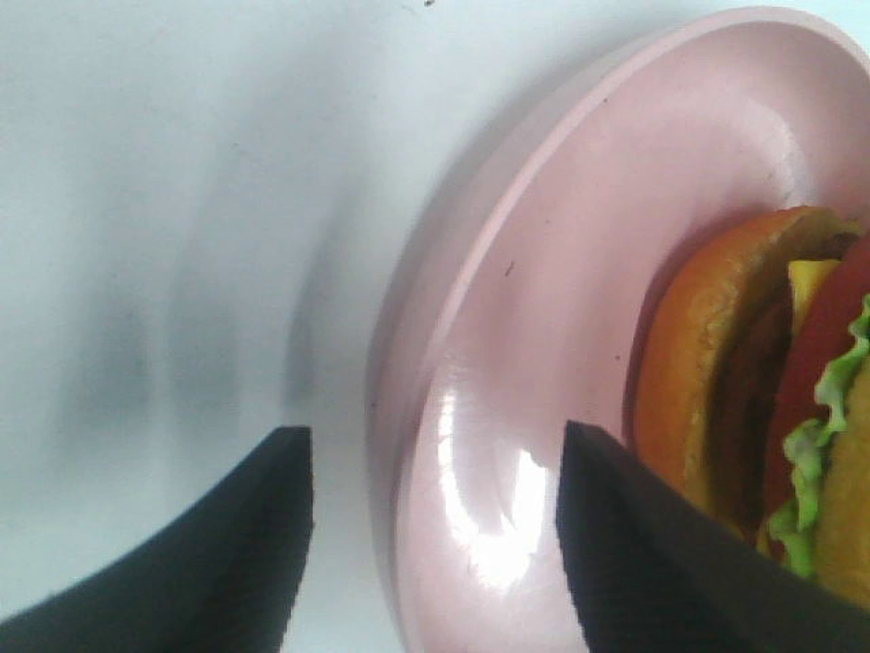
Compute the distance along the gripper's forward axis from the finger tips to the pink plate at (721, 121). Answer in centimeters. Format: JSON

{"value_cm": 9.8}

Is the burger on the gripper's line, within 5 cm? Format: JSON

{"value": false}

Compared with the jaws, is the pink plate on the left or the right? Format: JSON

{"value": "right"}

